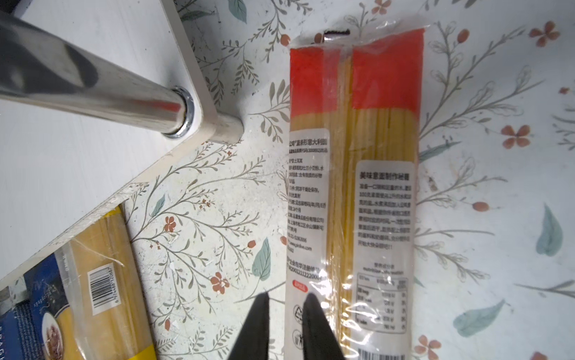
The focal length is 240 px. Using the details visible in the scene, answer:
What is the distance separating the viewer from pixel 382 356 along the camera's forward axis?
0.472 ft

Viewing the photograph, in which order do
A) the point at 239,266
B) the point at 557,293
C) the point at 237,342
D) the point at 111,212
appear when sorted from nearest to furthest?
the point at 237,342 → the point at 557,293 → the point at 239,266 → the point at 111,212

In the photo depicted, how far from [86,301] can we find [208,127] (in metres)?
0.217

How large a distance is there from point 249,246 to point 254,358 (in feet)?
0.463

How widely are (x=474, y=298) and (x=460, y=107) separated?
4.34 inches

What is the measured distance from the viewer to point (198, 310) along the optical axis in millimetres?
227

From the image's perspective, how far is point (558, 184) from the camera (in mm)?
131

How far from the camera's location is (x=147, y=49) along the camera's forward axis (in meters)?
0.155

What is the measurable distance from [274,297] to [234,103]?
159mm

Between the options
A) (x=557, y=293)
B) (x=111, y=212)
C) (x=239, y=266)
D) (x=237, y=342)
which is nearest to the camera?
(x=237, y=342)

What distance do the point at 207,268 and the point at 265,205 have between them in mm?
84

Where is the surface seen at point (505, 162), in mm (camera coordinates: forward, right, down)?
(139, 128, -10)

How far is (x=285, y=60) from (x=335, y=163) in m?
0.095

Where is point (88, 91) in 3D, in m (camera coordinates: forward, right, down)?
(0.094, -0.081, -0.034)

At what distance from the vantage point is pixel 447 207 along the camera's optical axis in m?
0.150

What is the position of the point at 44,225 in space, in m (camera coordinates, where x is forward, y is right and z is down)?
(0.205, -0.211, 0.037)

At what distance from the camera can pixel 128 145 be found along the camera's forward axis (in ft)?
0.537

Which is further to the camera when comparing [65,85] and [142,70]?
[142,70]

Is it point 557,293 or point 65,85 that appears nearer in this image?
point 65,85

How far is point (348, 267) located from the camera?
0.150m

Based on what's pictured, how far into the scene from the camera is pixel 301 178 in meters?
0.160

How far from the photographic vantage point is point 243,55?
0.667 ft
